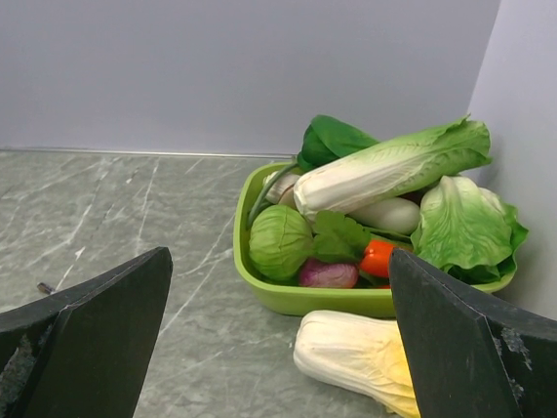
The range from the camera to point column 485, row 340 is 73 mm.
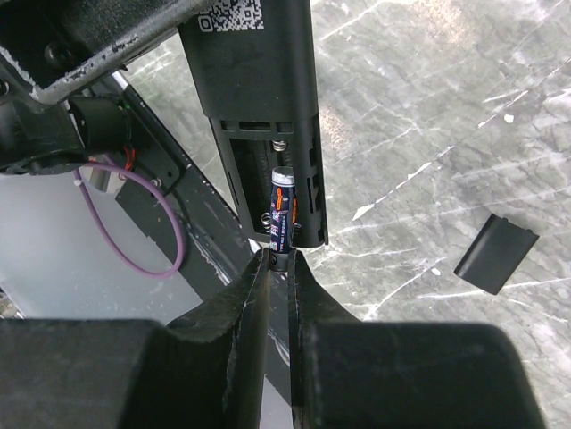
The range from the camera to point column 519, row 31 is 250 mm.
